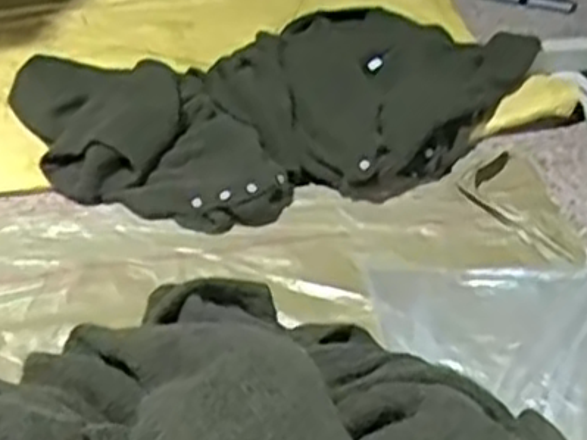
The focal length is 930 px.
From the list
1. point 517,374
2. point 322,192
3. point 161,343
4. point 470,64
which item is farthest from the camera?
point 470,64

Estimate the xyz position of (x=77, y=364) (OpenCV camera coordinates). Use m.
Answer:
(-0.233, 0.155, 0.992)

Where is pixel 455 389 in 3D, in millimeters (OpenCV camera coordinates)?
(153, 160, 875)

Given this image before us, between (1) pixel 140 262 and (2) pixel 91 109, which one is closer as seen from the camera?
(1) pixel 140 262

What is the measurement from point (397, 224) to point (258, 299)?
14.25 inches

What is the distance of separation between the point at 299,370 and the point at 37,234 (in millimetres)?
635

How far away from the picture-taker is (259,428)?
2.599ft

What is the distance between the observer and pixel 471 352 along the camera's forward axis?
3.924ft

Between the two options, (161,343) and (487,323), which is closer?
(161,343)

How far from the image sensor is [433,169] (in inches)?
57.53

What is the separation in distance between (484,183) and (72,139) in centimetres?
63.8

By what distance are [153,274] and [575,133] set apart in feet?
2.38

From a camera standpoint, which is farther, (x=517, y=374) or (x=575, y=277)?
(x=575, y=277)

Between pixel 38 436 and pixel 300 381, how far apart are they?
24.6cm

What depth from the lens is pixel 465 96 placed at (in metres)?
1.52

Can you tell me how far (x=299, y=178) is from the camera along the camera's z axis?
1.45 meters

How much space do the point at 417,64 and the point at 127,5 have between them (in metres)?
0.68

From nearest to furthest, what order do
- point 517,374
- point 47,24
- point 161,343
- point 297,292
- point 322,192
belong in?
point 161,343
point 517,374
point 297,292
point 322,192
point 47,24

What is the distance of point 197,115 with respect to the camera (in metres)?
1.48

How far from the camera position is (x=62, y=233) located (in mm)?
1358

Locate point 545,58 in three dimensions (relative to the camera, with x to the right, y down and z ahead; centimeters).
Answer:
(43.8, -28.1, 163.3)

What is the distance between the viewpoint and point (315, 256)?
130.9 centimetres

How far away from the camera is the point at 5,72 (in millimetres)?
1688
